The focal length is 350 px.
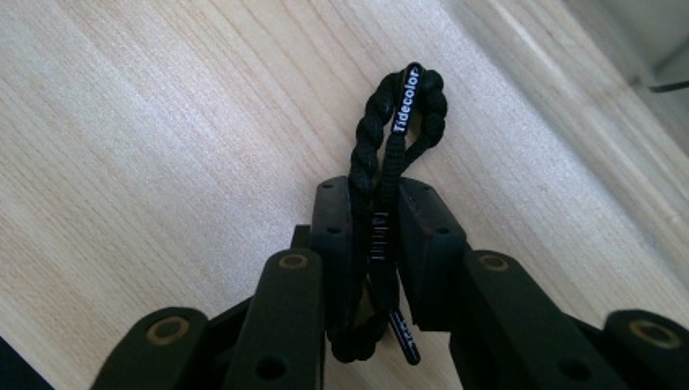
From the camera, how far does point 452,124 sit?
0.107 m

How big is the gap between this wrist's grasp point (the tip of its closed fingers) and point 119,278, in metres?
0.085

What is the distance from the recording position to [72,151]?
0.362 ft

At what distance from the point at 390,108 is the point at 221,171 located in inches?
2.24

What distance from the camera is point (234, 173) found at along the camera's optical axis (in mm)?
110

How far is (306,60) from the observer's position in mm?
106

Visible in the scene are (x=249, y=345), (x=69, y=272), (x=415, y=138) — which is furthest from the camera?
(x=69, y=272)

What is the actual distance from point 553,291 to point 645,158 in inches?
1.95

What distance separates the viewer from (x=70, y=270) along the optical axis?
11.5 cm

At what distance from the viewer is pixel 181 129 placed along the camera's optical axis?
0.357 ft

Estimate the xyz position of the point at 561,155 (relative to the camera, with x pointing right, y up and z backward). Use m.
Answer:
(0.067, 0.012, -0.107)

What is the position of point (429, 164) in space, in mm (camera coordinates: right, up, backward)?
(26, 9, -106)

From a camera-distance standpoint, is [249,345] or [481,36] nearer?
[249,345]

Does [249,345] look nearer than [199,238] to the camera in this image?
Yes

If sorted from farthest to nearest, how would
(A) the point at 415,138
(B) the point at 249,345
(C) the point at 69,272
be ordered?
(C) the point at 69,272, (A) the point at 415,138, (B) the point at 249,345

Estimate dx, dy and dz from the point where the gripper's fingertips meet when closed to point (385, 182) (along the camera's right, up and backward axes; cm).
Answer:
(0.2, 1.0, 2.3)

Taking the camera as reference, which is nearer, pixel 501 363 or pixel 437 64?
pixel 501 363

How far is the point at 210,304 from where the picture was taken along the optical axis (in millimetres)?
115

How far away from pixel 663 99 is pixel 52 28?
0.607 feet

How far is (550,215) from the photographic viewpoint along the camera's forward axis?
0.110m

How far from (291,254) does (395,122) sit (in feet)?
0.131

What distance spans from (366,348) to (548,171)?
7.6 cm

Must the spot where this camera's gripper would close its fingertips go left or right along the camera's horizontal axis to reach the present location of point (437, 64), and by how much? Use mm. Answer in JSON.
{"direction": "right", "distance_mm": 19}

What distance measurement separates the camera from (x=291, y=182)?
11.0cm

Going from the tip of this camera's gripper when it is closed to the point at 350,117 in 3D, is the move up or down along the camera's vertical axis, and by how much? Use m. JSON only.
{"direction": "up", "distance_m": 0.030}

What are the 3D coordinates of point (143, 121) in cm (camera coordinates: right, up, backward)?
(-6.2, 2.3, -10.9)
